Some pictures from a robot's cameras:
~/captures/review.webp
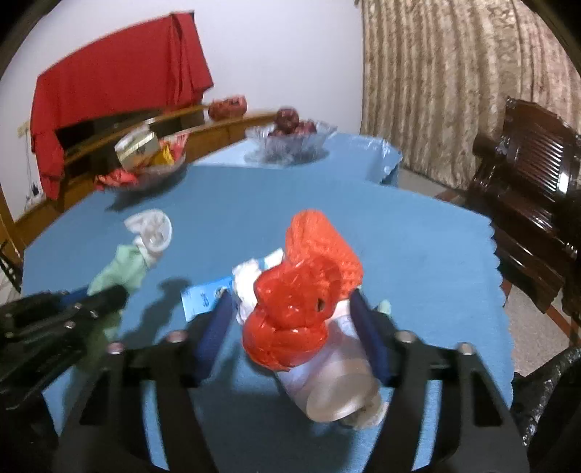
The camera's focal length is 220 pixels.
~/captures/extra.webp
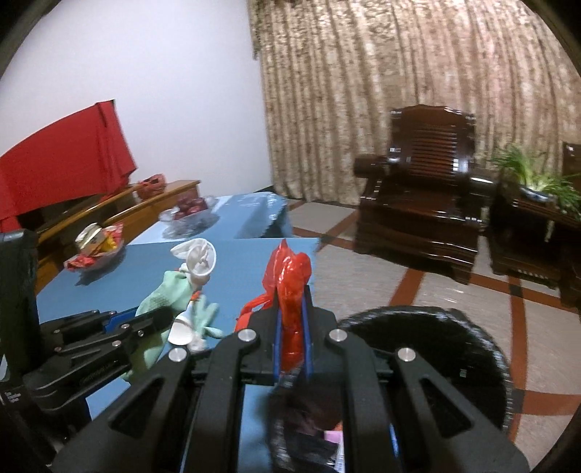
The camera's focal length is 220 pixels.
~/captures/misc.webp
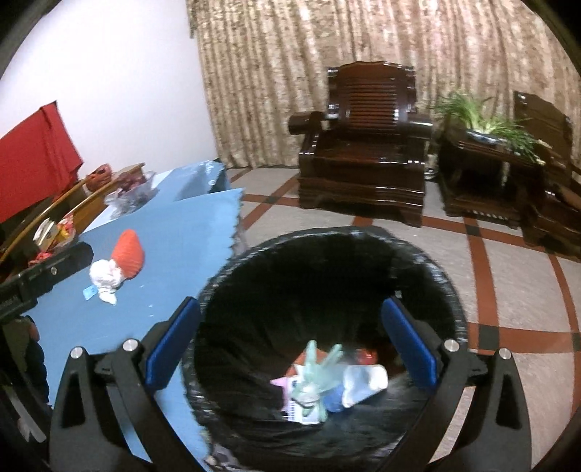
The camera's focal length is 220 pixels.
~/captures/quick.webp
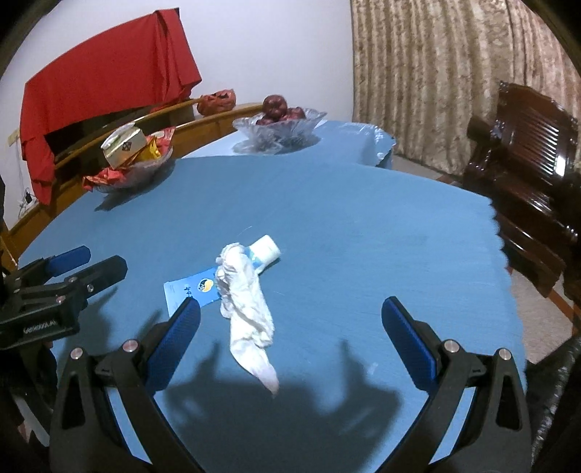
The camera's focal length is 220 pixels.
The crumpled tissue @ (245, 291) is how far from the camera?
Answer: Approx. 5.8 inches
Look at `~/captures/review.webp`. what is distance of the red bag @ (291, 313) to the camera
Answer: Approx. 4.7 inches
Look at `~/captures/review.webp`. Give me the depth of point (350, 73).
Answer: Approx. 70.4 inches
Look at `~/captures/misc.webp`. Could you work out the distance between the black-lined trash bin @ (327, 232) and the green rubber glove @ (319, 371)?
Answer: Approx. 10.3 inches
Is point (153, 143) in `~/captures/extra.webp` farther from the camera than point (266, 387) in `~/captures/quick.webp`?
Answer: Yes
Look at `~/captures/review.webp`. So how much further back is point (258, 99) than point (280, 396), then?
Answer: Approx. 54.0 inches
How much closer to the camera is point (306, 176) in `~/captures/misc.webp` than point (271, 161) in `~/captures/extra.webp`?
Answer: 51.9 inches
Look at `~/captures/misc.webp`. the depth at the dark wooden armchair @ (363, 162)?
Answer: Approx. 44.2 inches
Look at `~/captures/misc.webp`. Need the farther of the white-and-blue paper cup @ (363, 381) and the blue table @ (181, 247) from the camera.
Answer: The blue table
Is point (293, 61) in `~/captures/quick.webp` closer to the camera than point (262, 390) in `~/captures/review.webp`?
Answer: No
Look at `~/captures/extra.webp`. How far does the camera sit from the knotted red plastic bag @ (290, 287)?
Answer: Approx. 4.3 inches
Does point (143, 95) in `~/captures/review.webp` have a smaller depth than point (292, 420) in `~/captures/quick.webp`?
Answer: No
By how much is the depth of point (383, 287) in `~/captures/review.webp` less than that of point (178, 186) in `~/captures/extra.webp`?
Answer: 52.6 inches
